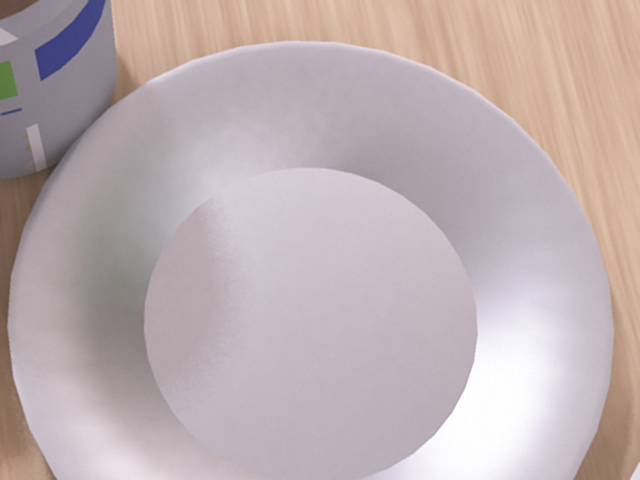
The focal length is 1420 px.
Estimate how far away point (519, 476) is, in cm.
42.4
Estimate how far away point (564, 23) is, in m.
0.503
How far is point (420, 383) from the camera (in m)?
0.443
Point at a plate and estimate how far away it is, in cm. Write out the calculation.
Position in the image: (309, 282)
Edge pixels: (15, 260), (602, 260)
Size in the image = 602 - 15 = 587 px
Actual size: about 18.3 cm
Distance from the camera = focal length * actual size / size in the image = 1420 * 18.3 / 587 = 44.3 cm
